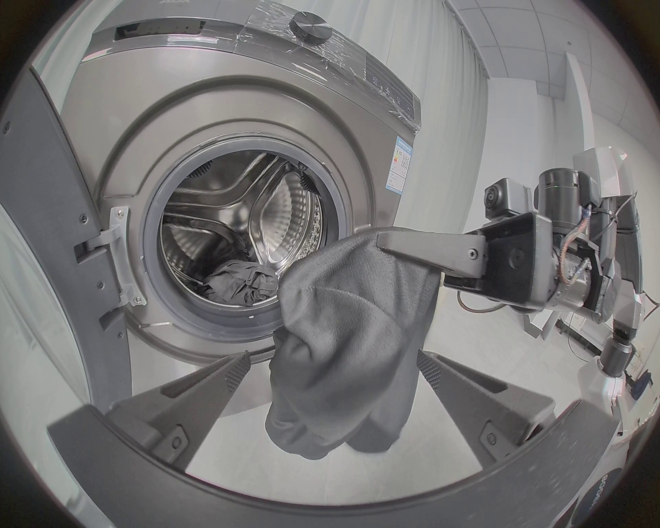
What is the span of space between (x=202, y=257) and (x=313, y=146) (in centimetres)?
48.0

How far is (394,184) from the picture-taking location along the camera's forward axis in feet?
1.151

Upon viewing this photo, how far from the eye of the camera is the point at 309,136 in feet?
0.733

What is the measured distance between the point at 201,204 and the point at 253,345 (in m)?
0.375

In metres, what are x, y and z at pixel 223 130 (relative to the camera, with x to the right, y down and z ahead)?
(-0.126, -0.157, 0.161)

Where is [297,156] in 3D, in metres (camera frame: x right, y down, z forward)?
(-0.044, -0.147, 0.221)

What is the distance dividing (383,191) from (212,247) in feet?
1.686

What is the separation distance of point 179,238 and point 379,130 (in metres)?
0.558

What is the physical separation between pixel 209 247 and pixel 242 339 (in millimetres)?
350

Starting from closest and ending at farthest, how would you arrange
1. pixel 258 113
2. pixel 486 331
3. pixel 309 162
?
pixel 258 113
pixel 309 162
pixel 486 331

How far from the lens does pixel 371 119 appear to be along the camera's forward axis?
9.80 inches

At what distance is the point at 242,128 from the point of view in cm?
17.2

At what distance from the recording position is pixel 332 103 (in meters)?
0.204

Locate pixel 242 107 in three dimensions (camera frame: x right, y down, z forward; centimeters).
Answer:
(-10.6, -18.9, 15.9)

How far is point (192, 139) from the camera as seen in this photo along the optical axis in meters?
0.145

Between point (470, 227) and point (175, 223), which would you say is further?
point (470, 227)

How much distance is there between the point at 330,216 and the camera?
323 millimetres

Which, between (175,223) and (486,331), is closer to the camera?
(175,223)

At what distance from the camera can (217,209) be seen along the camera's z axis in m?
0.423

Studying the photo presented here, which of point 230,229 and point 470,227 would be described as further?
point 470,227

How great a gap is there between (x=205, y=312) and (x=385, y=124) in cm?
47.4

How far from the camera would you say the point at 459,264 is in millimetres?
100

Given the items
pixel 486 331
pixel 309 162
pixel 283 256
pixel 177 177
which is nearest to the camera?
pixel 177 177
